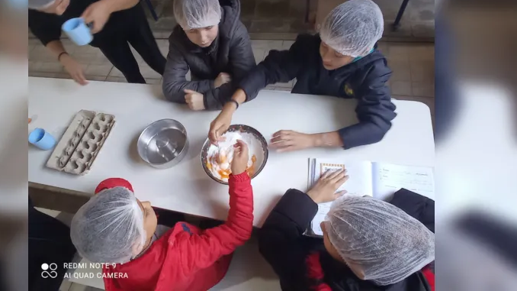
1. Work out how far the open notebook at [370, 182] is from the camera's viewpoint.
The depth is 1.25 m.
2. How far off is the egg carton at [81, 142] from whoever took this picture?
Looks like 1.47 m.
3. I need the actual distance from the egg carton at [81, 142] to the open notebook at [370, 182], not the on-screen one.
roughly 1.05 m
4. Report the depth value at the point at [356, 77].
That's 1.37 m.
